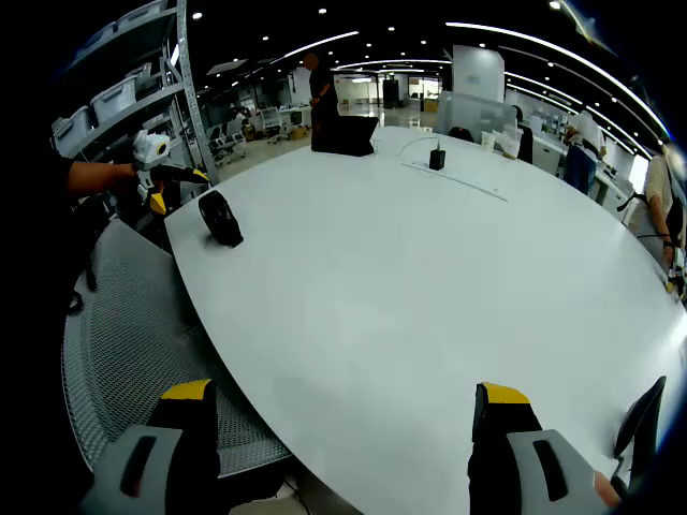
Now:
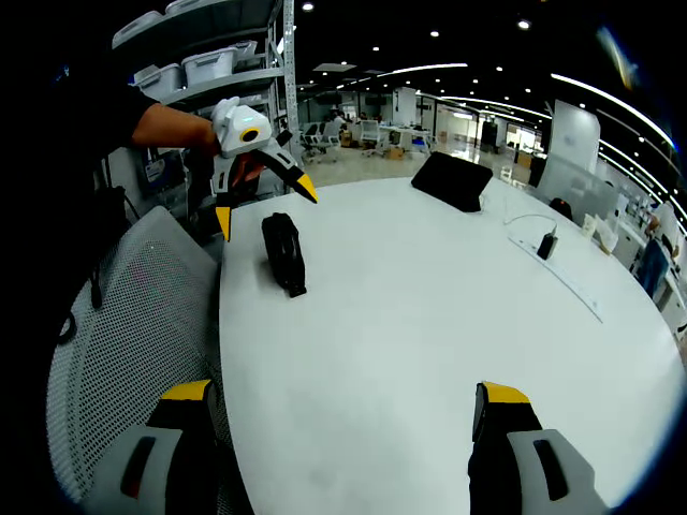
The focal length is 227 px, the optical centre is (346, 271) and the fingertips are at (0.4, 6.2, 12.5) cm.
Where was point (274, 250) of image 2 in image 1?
[211, 216]
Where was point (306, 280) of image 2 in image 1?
[241, 232]
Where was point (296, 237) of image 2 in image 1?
[226, 203]
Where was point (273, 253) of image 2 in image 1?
[210, 219]
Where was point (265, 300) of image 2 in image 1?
[213, 255]
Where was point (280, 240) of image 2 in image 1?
[215, 207]
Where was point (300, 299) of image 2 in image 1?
[239, 245]
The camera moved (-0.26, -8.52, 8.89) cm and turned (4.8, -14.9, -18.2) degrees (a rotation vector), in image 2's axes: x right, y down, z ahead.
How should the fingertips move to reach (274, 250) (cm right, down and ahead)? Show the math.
Same point in image 1: (211, 216)
Lens distortion: too large to triangulate
Depth by eye ≈ 29.8 cm
Right of the camera ≈ -9.8 cm
Down from the camera ≈ -2.9 cm
Offset = (right, down, depth) - fingertips = (-9.8, -2.9, 29.8) - (0.4, 6.2, 12.5) = (-10.2, -9.1, 17.3) cm
Would the fingertips close on that exact spot? no
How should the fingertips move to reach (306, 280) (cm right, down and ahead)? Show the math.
Same point in image 1: (241, 232)
Lens distortion: too large to triangulate
Depth by eye ≈ 31.9 cm
Right of the camera = (x - centre x) × depth / focal length = (306 - 346) × 31.9 / 227 = -5.6 cm
Down from the camera = (y - centre y) × depth / focal length = (280 - 271) × 31.9 / 227 = 1.3 cm
Offset = (right, down, depth) - fingertips = (-5.6, 1.3, 31.9) - (0.4, 6.2, 12.5) = (-6.0, -4.9, 19.4) cm
Would the fingertips close on that exact spot? no
